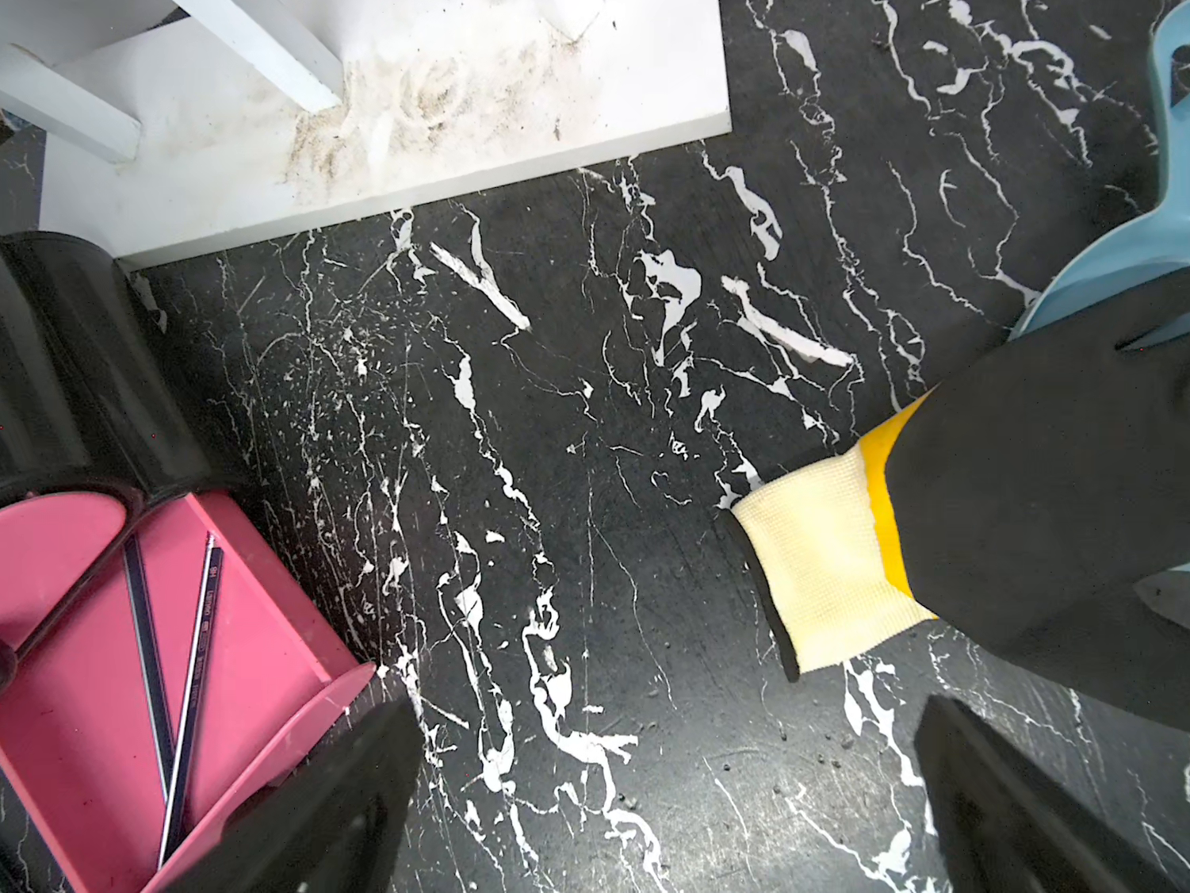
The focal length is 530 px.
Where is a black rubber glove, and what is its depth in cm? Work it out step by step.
Position in the image: (1097, 458)
Edges: (1057, 681), (1126, 292)
Size in the image = √((1126 − 1057)² + (681 − 292)²) = 395 px
Physical size ≈ 14.1 cm
Depth = focal length × physical size ÷ size in the image = 530 × 14.1 ÷ 395 = 18.9 cm
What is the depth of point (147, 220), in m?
0.342
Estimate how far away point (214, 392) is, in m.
0.332
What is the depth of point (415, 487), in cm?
29.4
